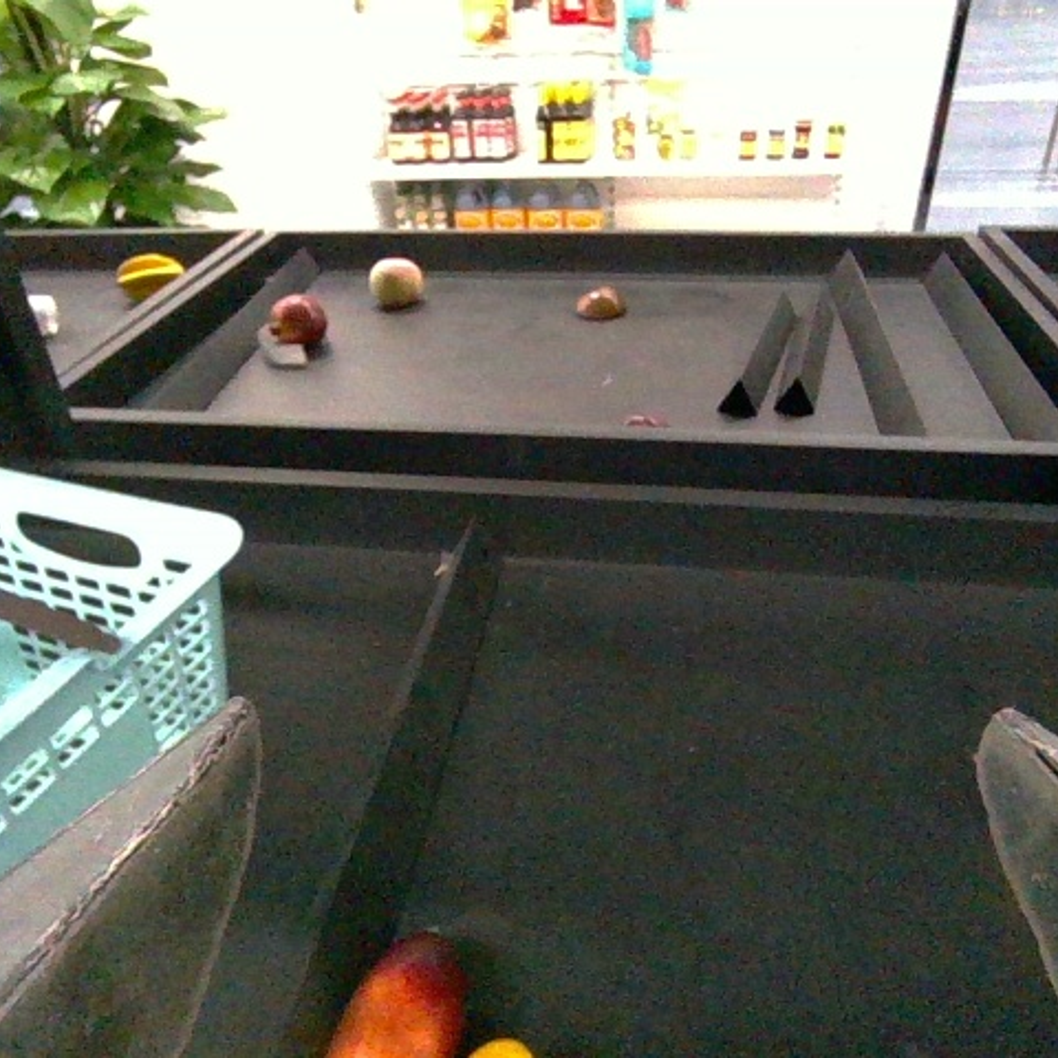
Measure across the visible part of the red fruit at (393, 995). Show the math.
Physical span ≈ 5.7 cm
Edges: (353, 995), (463, 995)
Apparent span = 463 − 353 = 110 px
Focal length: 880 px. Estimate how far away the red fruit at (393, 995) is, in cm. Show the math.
Depth = focal length × physical span / apparent span = 880 × 5.7 / 110 = 45.6 cm
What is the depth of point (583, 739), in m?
0.653
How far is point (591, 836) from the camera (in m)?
0.583
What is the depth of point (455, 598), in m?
0.725
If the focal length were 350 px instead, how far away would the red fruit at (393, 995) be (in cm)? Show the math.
Depth = focal length × physical span / apparent span = 350 × 5.7 / 110 = 18.1 cm
